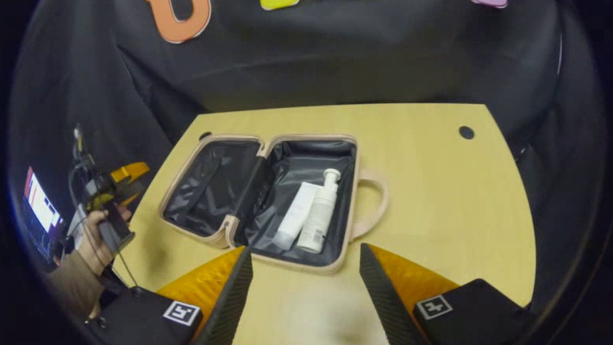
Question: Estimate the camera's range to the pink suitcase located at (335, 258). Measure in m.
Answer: 0.430 meters

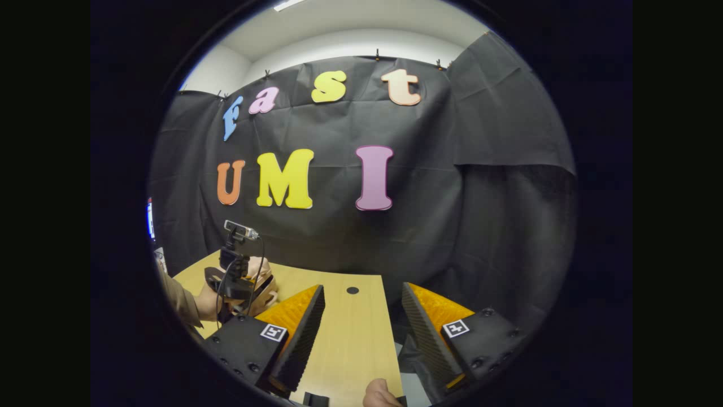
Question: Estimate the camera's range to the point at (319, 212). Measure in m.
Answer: 0.847 meters

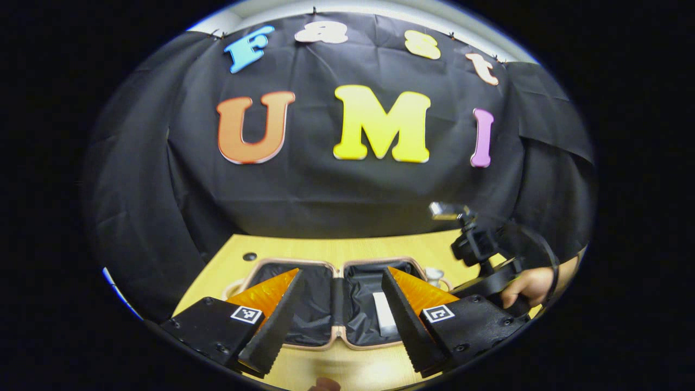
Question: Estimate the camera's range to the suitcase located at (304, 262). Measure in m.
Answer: 0.408 meters

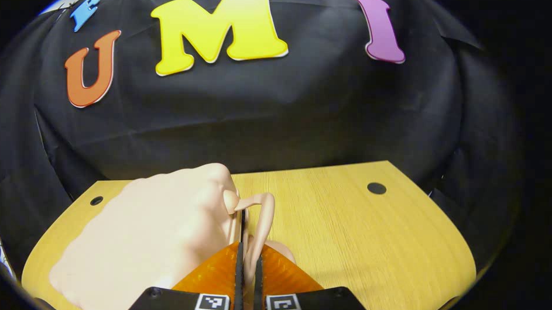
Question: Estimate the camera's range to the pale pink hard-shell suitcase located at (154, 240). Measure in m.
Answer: 0.100 meters

